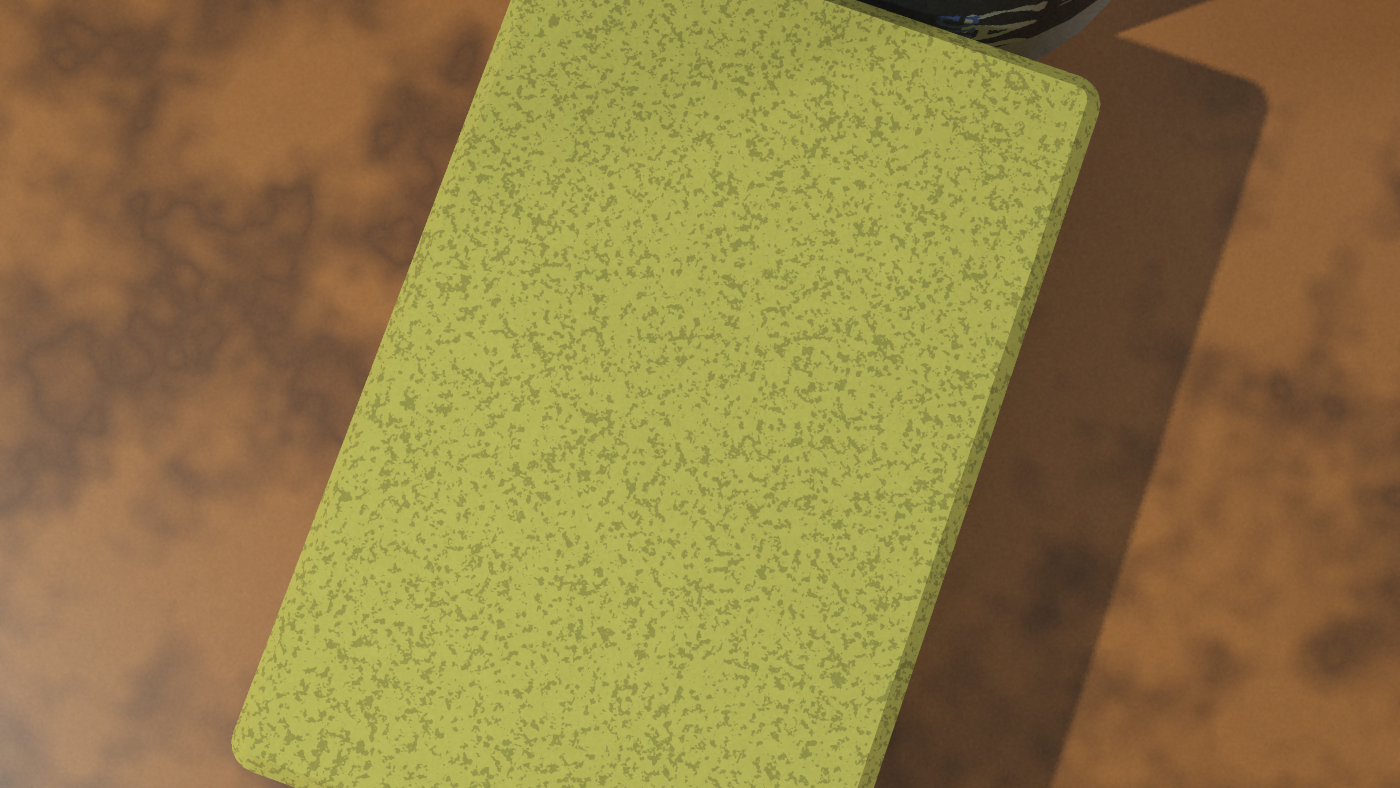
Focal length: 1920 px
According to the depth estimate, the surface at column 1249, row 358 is 268 mm from the camera.
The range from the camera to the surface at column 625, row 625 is 224 mm.
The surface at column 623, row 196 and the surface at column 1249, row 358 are 96 mm apart.
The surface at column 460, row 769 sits 222 mm from the camera.
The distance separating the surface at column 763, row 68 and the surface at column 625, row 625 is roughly 69 mm.
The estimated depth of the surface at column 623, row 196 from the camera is 231 mm.
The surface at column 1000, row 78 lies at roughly 233 mm from the camera.
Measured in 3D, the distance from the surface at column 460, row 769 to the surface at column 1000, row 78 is 105 mm.
